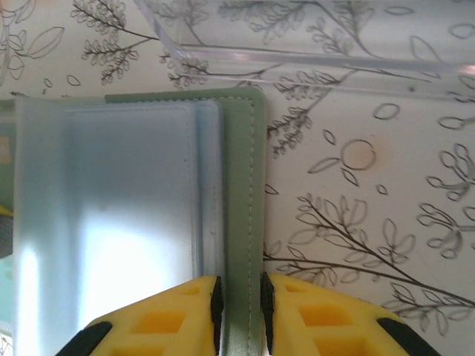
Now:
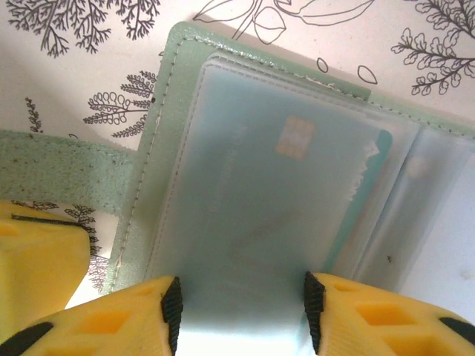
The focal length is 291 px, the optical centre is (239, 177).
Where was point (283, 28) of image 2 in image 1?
[23, 66]
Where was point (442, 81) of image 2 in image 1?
[117, 68]
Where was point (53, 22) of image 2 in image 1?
out of view
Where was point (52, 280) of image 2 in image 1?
out of view
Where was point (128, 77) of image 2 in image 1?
out of view
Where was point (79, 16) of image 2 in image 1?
out of view
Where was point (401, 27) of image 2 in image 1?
[83, 40]
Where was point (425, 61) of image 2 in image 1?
[103, 58]
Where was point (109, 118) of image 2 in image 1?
out of view
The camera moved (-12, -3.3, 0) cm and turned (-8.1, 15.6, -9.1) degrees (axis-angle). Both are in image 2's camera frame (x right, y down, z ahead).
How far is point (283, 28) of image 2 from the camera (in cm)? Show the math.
Match in image 1: (23, 66)
Lens distortion: small
Corrected for the turn = (23, 66) rotated by (8.1, -15.6, 9.1) degrees = (-132, -86)
Disparity in x = -132 - 283 = -415 px
Pixels from centre = -132 - 239 = -371 px
Depth = (focal length * move right - pixels from centre * move ahead) / disparity = (291 * (-12) - (-371) * 0) / (-415) = (-3492 - 0) / (-415) = -3492 / (-415) = 8.4 cm
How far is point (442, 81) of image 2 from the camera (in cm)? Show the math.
Match in image 1: (117, 68)
Lens distortion: small
Corrected for the turn = (117, 68) rotated by (8.1, -15.6, 9.1) degrees = (23, -37)
Disparity in x = 23 - 442 = -419 px
Pixels from centre = 23 - 239 = -216 px
Depth = (focal length * move right - pixels from centre * move ahead) / disparity = (291 * (-12) - (-216) * 0) / (-419) = (-3492 - 0) / (-419) = -3492 / (-419) = 8.3 cm
